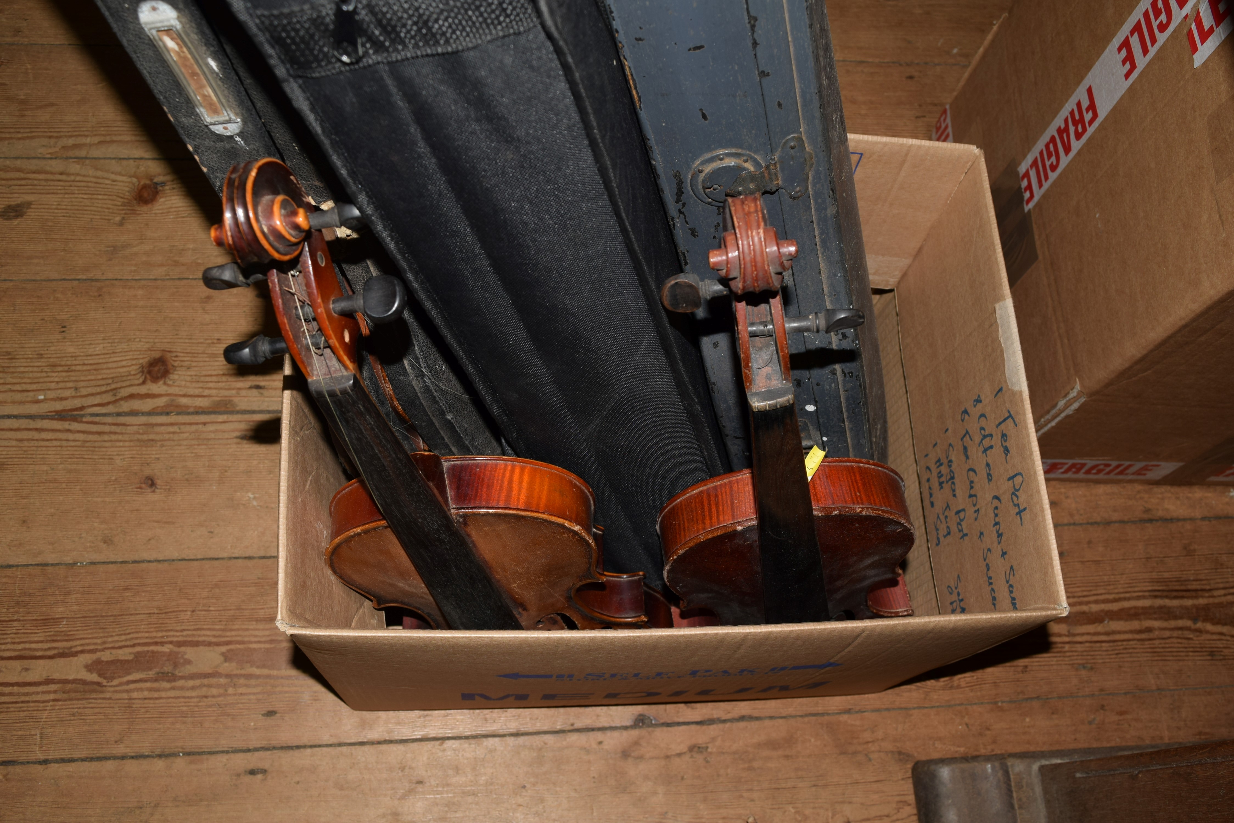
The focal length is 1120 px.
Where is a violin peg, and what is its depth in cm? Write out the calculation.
Location: (375, 300)
Edge pixels: (331, 307), (406, 294)
Size in the image = sqrt((406 - 331)^2 + (307 - 294)^2) = 76 px
Physical size ≈ 3.7 cm
Depth = focal length * physical size / size in the image = 1120 * 3.7 / 76 = 54.5 cm
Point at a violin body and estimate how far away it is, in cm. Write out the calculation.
Location: (504, 539)
Edge pixels: (331, 519), (642, 574)
Size in the image = sqrt((642 - 331)^2 + (574 - 519)^2) = 316 px
Physical size ≈ 19.5 cm
Depth = focal length * physical size / size in the image = 1120 * 19.5 / 316 = 69.1 cm
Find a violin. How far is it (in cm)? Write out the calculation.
Location: (402, 491)
Edge pixels: (225, 184), (543, 625)
Size in the image = sqrt((543 - 225)^2 + (625 - 184)^2) = 544 px
Physical size ≈ 32.1 cm
Depth = focal length * physical size / size in the image = 1120 * 32.1 / 544 = 66.1 cm
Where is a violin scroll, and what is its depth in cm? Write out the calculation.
Location: (270, 214)
Edge pixels: (210, 228), (359, 212)
Size in the image = sqrt((359 - 210)^2 + (228 - 212)^2) = 150 px
Physical size ≈ 6.8 cm
Depth = focal length * physical size / size in the image = 1120 * 6.8 / 150 = 50.8 cm
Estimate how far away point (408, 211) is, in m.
0.601
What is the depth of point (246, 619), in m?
0.821
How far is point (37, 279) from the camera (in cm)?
91.1
